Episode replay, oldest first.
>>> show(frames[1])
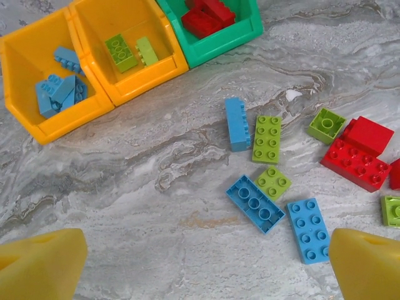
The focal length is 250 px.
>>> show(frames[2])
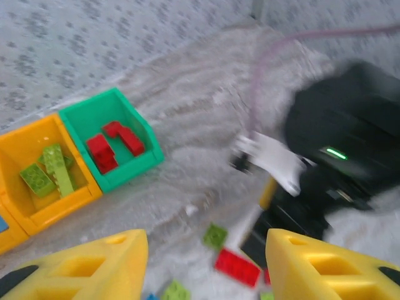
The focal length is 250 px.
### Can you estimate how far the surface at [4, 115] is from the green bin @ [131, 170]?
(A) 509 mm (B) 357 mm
(B) 357 mm

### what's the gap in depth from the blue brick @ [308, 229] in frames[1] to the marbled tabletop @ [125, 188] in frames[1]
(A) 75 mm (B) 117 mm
(A) 75 mm

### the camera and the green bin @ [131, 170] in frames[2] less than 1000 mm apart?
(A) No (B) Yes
(B) Yes

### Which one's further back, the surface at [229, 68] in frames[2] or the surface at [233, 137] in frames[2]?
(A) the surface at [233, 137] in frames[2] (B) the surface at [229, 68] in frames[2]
(B) the surface at [229, 68] in frames[2]

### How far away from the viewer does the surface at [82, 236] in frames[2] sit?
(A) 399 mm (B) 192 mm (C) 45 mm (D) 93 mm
(A) 399 mm

